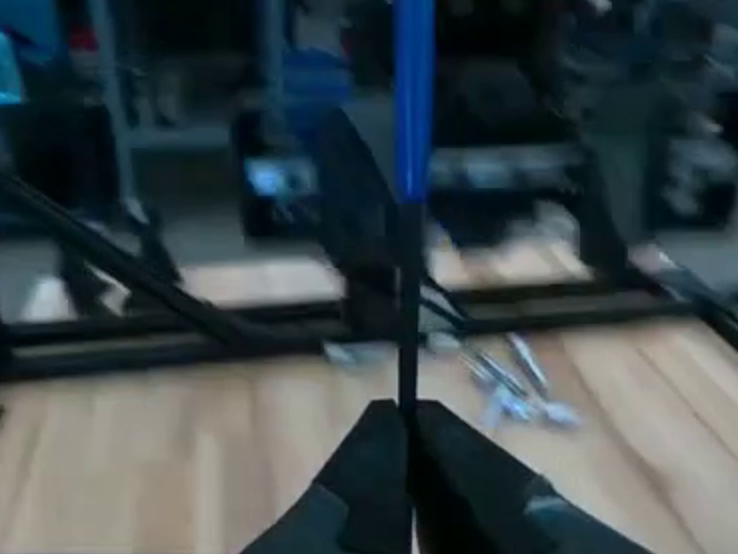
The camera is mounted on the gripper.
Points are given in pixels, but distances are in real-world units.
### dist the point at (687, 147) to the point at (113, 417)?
~0.490 m

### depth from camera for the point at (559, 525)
Maybe 0.065 m.

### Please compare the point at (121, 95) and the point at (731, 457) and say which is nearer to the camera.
The point at (731, 457) is in front.

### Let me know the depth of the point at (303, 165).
Its depth is about 0.223 m.

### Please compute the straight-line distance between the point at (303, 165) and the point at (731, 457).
approx 0.487 m

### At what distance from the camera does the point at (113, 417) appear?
Maybe 0.544 m.

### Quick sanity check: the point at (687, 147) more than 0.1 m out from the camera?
Yes.

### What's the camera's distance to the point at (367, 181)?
It's about 0.198 m away.

